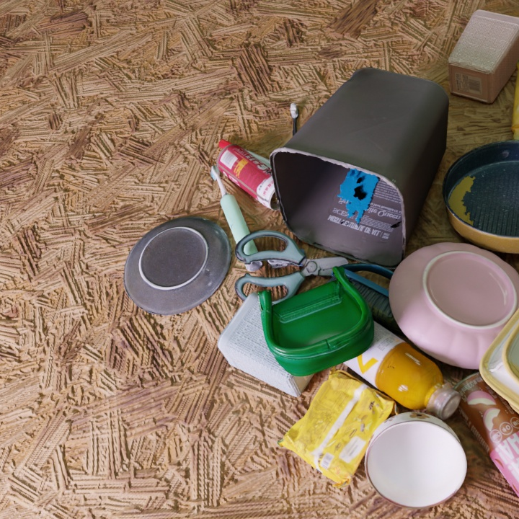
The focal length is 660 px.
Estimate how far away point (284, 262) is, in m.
0.974
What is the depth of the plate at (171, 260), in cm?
102.8
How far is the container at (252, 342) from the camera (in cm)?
87.8
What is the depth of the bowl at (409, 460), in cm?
76.9
